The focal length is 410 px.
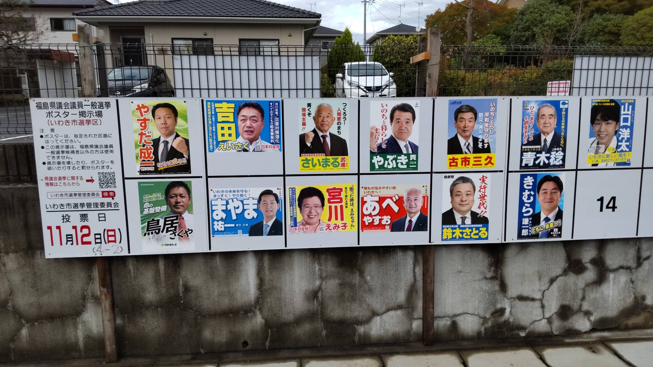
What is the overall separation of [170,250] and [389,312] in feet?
7.41

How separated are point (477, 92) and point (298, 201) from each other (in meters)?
2.28

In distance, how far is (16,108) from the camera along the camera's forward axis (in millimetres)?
3834

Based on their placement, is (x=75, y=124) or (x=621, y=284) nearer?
(x=75, y=124)

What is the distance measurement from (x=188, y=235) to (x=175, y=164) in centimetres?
68

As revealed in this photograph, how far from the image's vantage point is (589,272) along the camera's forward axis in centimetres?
430

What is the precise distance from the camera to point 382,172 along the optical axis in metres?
3.87

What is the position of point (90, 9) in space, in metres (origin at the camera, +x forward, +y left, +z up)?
(17.86, 10.37, 7.65)

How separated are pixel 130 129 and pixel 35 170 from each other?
1035 mm

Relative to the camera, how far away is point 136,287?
3.94 metres

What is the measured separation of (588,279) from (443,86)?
256 centimetres

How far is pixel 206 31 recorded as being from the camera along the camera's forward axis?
1800cm

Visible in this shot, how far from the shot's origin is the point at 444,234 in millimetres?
4020

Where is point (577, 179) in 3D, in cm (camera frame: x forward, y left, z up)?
(404, -250, 4)

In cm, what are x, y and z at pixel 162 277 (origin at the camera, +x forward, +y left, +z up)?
(394, 159, -91)

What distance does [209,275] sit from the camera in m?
3.98

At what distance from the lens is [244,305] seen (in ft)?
13.3

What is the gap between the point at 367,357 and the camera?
13.1 ft

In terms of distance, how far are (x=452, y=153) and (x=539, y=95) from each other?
3.55 feet
